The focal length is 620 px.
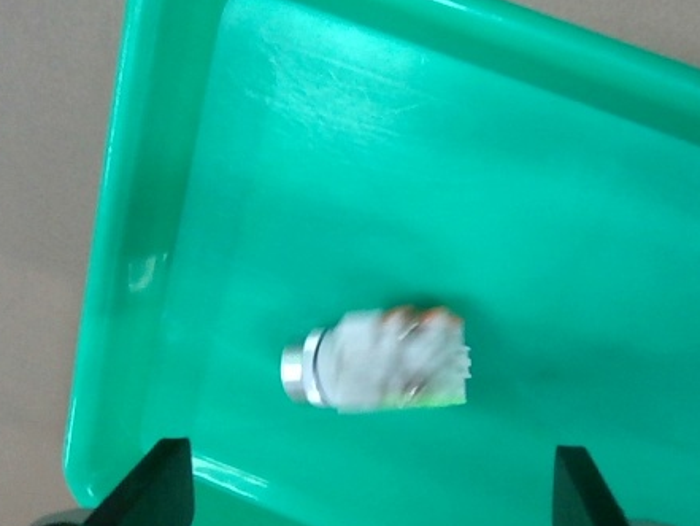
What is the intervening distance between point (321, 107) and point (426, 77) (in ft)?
0.128

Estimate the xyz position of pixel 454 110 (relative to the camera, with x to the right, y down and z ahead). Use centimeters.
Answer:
(3.6, -5.2, 20.7)

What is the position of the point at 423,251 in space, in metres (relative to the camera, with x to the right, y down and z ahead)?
(0.027, -0.004, 0.227)

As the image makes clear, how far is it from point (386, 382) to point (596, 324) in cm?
7.9

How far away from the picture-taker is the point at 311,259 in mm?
240

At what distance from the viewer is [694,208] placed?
19.6 centimetres

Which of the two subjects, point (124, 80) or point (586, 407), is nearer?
point (124, 80)

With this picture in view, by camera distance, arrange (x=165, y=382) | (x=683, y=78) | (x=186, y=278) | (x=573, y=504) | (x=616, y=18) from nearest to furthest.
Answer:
(x=573, y=504), (x=683, y=78), (x=616, y=18), (x=186, y=278), (x=165, y=382)

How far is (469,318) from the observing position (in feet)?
0.757

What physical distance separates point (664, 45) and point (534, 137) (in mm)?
49

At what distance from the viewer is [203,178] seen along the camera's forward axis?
24.0 centimetres

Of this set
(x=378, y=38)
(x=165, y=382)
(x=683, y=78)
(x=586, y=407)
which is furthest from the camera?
(x=165, y=382)

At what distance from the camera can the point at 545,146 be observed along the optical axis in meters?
0.203

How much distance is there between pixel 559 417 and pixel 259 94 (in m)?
0.166

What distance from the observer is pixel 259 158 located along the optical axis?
0.760 ft

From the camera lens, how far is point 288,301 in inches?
9.81

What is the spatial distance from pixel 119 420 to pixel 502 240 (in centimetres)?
18.3

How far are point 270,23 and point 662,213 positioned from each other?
0.490 ft

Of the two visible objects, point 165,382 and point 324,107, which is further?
point 165,382

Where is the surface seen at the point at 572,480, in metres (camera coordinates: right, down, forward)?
(0.048, 0.047, 0.131)

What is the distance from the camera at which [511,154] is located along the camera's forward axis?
20.6 cm

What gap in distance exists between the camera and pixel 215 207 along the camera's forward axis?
243 millimetres

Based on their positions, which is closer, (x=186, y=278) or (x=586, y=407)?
(x=586, y=407)
